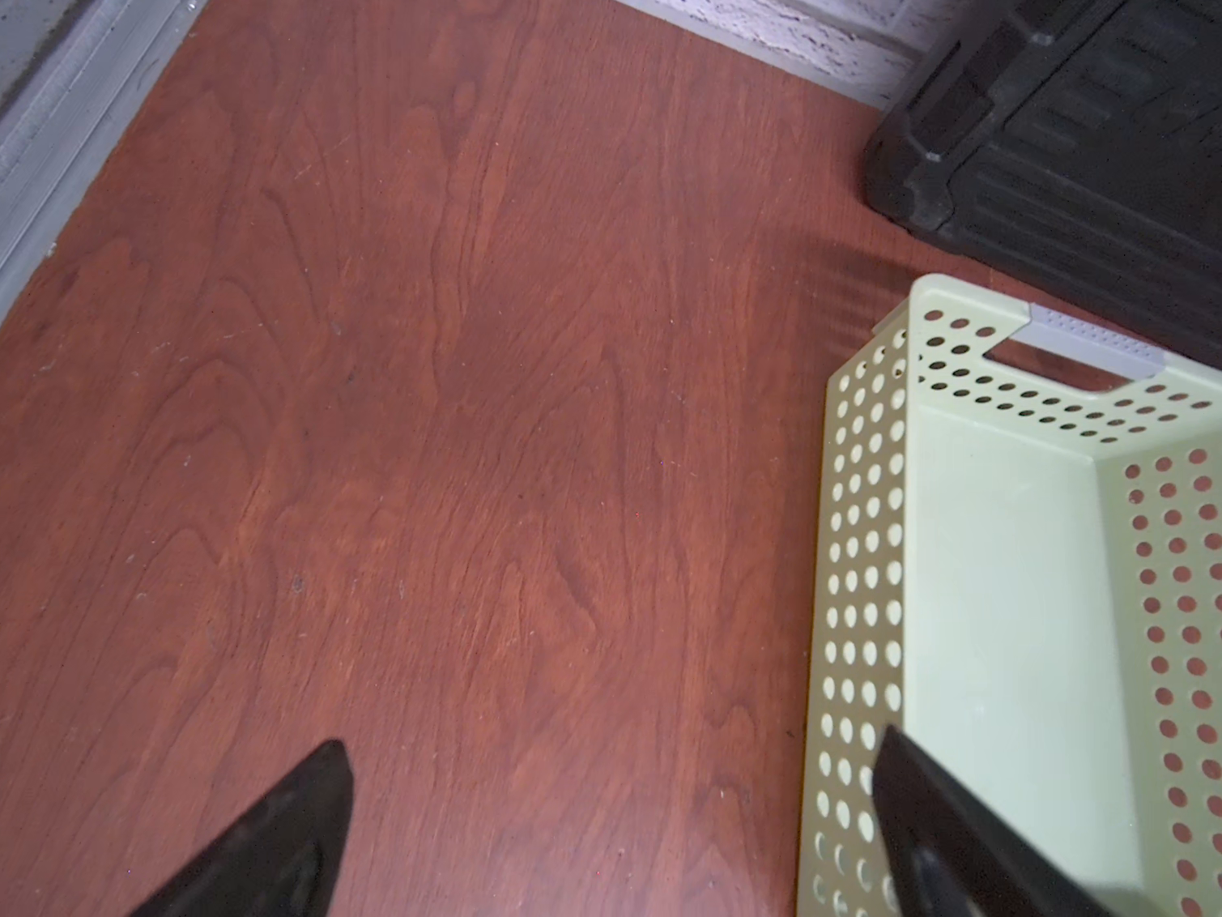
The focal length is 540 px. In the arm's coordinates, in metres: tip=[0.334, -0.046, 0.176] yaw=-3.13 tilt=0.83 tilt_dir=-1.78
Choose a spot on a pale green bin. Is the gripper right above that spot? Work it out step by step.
Pale green bin: pixel (860, 535)
Where the gripper would land: (537, 680)
Error right in the image: about 0.146 m
Error up in the image: about 0.059 m
Image right, in the arm's axes = (cos(yaw), sin(yaw)) = (cos(-3.13), sin(-3.13)) = (-1.000, -0.012)
Image up, in the arm's axes = (-sin(yaw), cos(yaw)) = (0.012, -1.000)
Move = error right * image right + error up * image up = 0.146 * (-1.000, -0.012) + 0.059 * (0.012, -1.000) = (-0.145, -0.061) m
Goal = tip + move = (0.334, -0.046) + (-0.145, -0.061) = (0.189, -0.107) m
Length of the move = sqrt((-0.145)^2 + (-0.061)^2) = 0.157 m
Lined up (within 0.02 m)? 0.157 >= 0.02, so no
